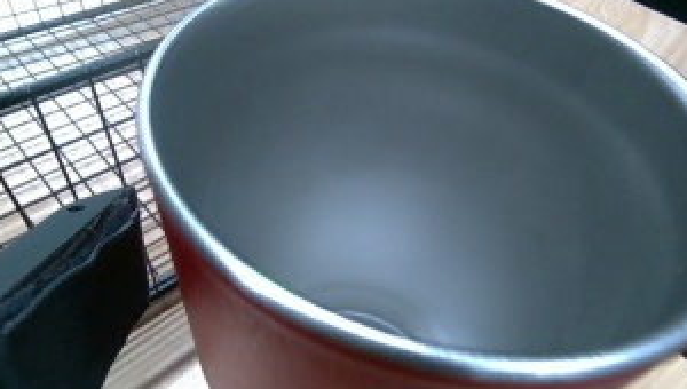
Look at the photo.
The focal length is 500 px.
How far from the camera would you say pixel (x=106, y=94) is? Answer in a sentence.
From the look of it, pixel (x=106, y=94) is 26.3 cm from the camera.

What's the depth of the cup located at (x=449, y=207) in this frame? Answer in a sentence.
The z-distance from the camera to the cup located at (x=449, y=207) is 11.7 cm.

Quick one: depth of pixel (x=10, y=211)? Answer in a sentence.
From the lens, pixel (x=10, y=211) is about 19.9 cm away.

distance camera pixel (x=44, y=294)
Answer in a sentence.
The estimated depth of pixel (x=44, y=294) from the camera is 6.0 cm.

Measured from the camera, is pixel (x=147, y=344) farther than pixel (x=159, y=35)?
no

Estimate the distance that separates pixel (x=124, y=367) and the cup located at (x=449, y=207). Answer in a sentence.
The distance separating pixel (x=124, y=367) and the cup located at (x=449, y=207) is roughly 12.7 cm.

From the camera's point of view, is pixel (x=101, y=10) or pixel (x=124, y=367) farther away? Answer in a sentence.
Measured from the camera, the farther of pixel (x=124, y=367) and pixel (x=101, y=10) is pixel (x=101, y=10).

